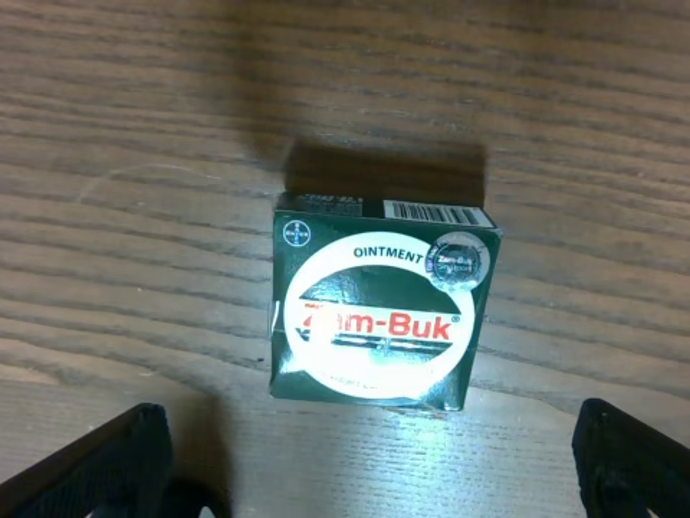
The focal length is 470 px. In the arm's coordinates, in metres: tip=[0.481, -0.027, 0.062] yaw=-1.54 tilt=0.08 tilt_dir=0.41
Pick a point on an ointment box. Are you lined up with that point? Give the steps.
Ointment box: at (383, 320)
Spot straight below the gripper: (361, 318)
Gap right in the image ~ 0.007 m
Gap up in the image ~ -0.001 m
Image right, in the arm's axes = (cos(yaw), sin(yaw)) = (cos(-1.54), sin(-1.54)) = (0.031, -1.000)
Image up, in the arm's axes = (-sin(yaw), cos(yaw)) = (1.000, 0.031)
Move = gap right * image right + gap up * image up = 0.007 * (0.031, -1.000) + (-0.001) * (1.000, 0.031) = (-0.001, -0.007) m
New position = tip + move = (0.481, -0.027) + (-0.001, -0.007) = (0.480, -0.034) m
Length of the move = sqrt((-0.001)**2 + (-0.007)**2) = 0.007 m
Lined up (within 0.02 m)? 0.007 < 0.02, so yes
